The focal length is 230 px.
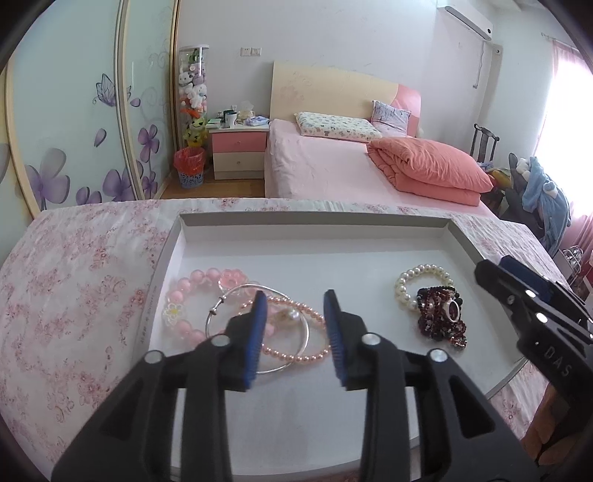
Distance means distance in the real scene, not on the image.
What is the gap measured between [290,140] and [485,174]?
1.299 metres

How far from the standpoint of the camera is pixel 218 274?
0.180 metres

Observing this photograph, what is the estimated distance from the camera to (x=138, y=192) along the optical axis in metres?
1.208

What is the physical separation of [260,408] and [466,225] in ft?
1.316

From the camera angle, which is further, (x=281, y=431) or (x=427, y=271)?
(x=427, y=271)

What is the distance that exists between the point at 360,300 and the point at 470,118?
3.209 m

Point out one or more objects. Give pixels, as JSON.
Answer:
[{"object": "pink floral cloth", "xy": [74, 282]}, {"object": "small-bead pink pearl strand", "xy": [297, 359]}, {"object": "white pearl bracelet", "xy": [408, 289]}, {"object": "ring", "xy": [454, 310]}, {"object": "pink bead bracelet", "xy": [185, 300]}, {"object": "silver bangle", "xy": [237, 297]}]

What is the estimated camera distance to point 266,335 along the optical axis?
0.150 metres

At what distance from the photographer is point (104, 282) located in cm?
16.3

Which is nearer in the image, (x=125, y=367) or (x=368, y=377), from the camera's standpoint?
(x=368, y=377)

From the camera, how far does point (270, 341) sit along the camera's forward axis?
15.2 centimetres

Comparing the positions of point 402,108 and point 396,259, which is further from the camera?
point 402,108

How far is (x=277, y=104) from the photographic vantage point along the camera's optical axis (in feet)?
5.529

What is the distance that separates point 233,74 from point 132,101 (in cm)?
94.8

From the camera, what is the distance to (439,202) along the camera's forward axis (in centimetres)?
105.1

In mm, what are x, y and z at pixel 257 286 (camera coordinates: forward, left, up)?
(172, 29, -34)

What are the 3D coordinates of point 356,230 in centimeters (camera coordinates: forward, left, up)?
(23.9, -6.6, 1.3)

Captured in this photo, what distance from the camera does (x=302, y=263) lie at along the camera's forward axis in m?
0.212
